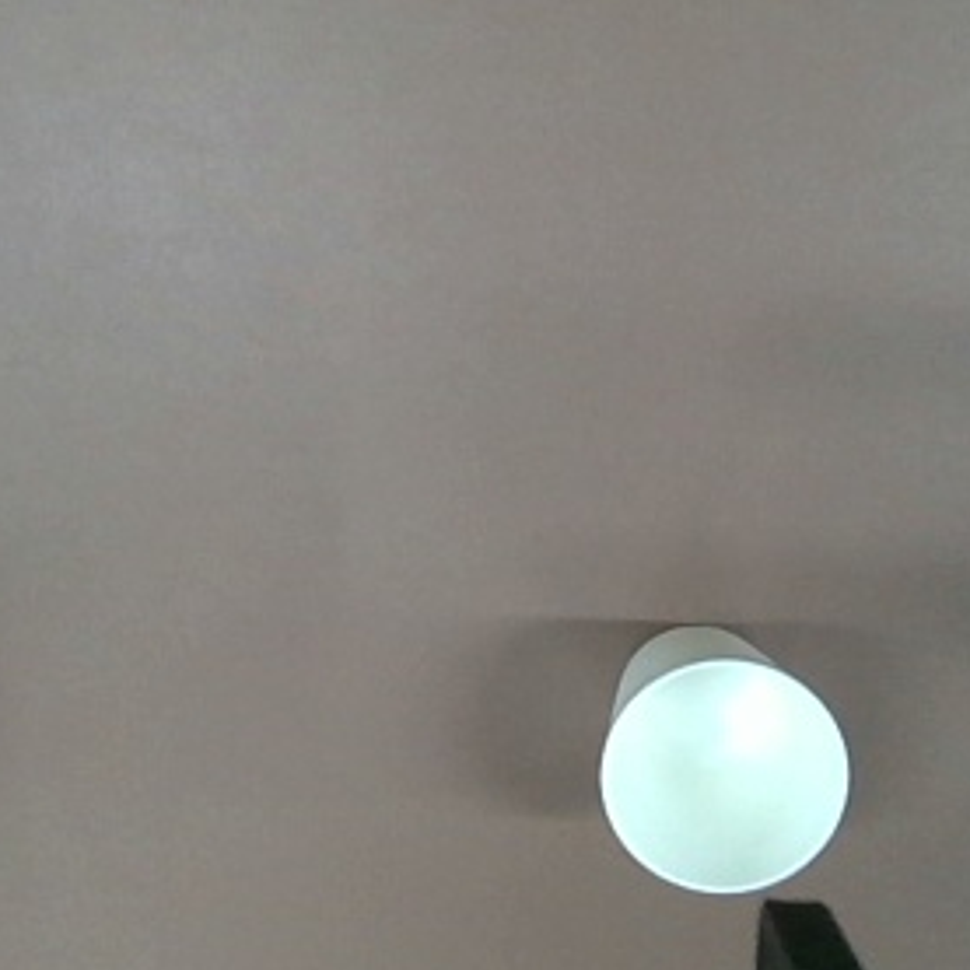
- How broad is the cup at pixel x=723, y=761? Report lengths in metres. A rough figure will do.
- 0.08 m
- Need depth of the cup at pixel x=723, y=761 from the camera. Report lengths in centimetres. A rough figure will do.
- 42 cm
